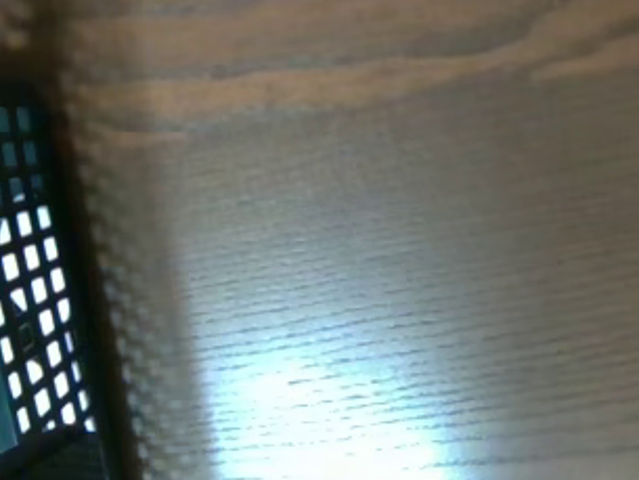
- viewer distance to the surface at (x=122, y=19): 28cm.
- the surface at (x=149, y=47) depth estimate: 28cm.
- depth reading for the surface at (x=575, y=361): 28cm.
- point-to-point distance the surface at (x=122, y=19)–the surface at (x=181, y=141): 5cm.
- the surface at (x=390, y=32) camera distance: 26cm.
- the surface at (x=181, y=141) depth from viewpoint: 28cm.
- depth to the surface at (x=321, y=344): 29cm.
